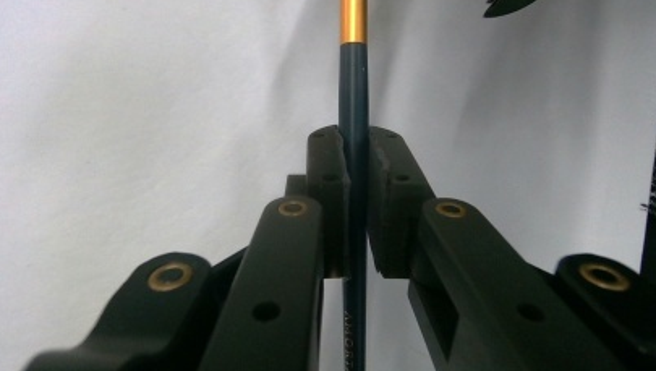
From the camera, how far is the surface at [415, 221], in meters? Its depth is about 0.085 m.
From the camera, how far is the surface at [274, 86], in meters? Its depth is about 0.151 m.
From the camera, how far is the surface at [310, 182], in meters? Its depth is about 0.086 m.
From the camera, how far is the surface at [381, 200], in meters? Its depth is about 0.089 m.
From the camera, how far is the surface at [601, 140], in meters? Its depth is about 0.151 m.
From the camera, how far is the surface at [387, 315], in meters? Its depth is about 0.132 m.
